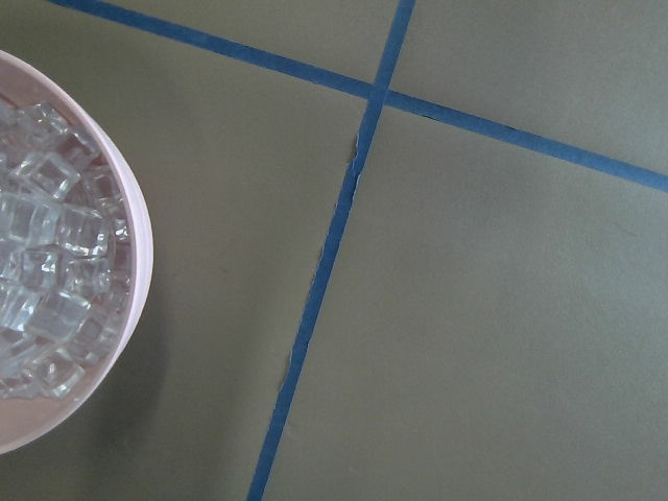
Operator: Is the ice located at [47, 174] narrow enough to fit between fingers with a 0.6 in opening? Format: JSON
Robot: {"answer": false}
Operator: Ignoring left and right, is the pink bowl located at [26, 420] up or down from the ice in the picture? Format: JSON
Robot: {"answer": "down"}
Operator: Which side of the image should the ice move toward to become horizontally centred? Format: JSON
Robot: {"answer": "right"}
